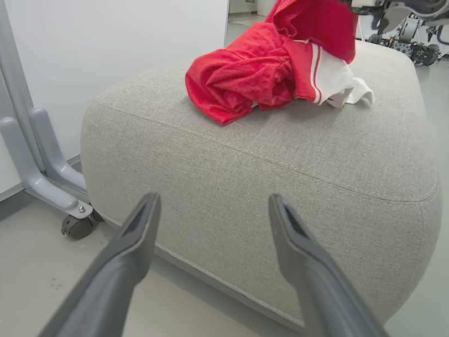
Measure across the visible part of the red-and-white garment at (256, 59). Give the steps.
Physical span: about 22.5 cm
Edges: (188, 69), (355, 46)
Span in pixels = sqrt((355 - 188)^2 + (69 - 46)^2) = 169 px
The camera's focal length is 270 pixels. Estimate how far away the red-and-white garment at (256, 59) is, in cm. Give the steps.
Depth = focal length * physical span / span in pixels = 270 * 22.5 / 169 = 35.9 cm
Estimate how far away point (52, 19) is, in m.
0.607
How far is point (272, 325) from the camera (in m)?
0.541
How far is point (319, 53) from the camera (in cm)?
36.1
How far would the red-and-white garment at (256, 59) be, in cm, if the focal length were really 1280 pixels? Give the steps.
Depth = focal length * physical span / span in pixels = 1280 * 22.5 / 169 = 170.4 cm
